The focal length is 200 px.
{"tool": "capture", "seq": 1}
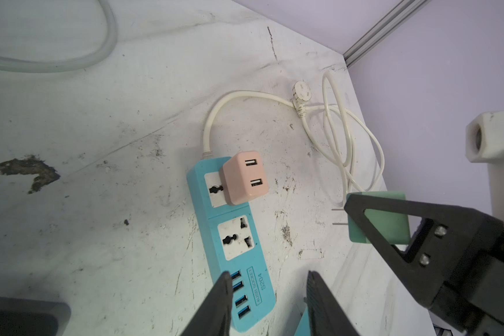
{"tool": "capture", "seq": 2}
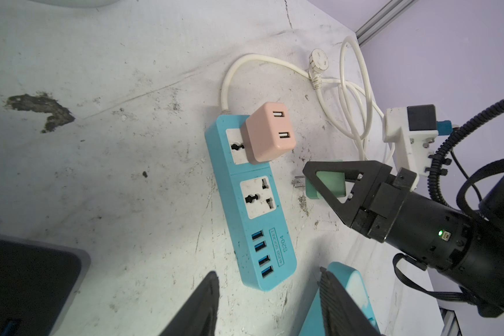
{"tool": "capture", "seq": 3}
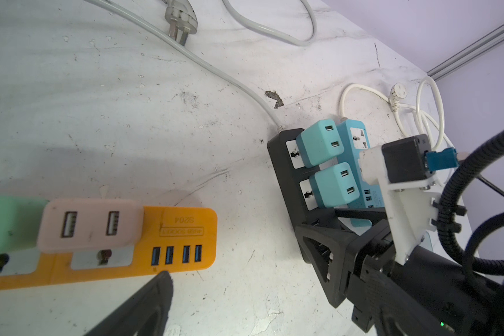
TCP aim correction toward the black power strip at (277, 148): 0.9 cm right / 0.4 cm up
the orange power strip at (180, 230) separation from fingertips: 10.4 cm
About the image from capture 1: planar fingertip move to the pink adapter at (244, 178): 2.3 cm left / 0.5 cm up
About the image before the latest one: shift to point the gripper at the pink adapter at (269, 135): 0.1 cm left / 3.9 cm up
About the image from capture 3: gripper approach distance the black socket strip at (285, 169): 15.3 cm
